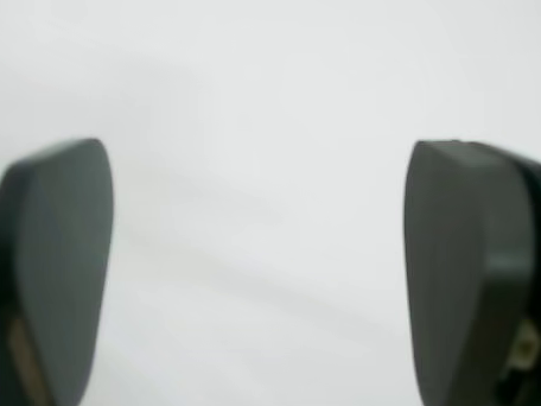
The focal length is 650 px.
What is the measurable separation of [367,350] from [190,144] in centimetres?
11.8

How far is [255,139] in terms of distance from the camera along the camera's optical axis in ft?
0.883

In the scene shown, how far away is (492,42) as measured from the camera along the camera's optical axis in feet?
0.673

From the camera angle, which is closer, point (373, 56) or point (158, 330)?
point (373, 56)

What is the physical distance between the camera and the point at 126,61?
299 millimetres

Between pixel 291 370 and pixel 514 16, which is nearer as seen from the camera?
pixel 514 16

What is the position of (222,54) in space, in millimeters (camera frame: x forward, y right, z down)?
(268, -20, -61)

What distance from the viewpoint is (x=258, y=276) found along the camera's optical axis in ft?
0.936

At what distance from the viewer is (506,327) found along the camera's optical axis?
0.080m

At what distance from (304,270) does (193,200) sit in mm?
63

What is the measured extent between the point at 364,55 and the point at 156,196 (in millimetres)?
129

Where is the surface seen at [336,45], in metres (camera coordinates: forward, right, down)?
(0.237, 0.024, -0.057)

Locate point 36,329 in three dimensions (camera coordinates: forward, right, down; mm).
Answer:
(86, -31, 17)

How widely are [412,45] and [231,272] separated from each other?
130mm

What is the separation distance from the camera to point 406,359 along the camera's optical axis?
25.0 cm

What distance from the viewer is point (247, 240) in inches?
11.20

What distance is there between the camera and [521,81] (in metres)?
0.203

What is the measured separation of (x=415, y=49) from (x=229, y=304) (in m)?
0.144

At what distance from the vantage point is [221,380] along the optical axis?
12.34 inches

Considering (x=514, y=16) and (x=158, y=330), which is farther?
(x=158, y=330)

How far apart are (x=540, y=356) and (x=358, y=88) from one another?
0.165 m
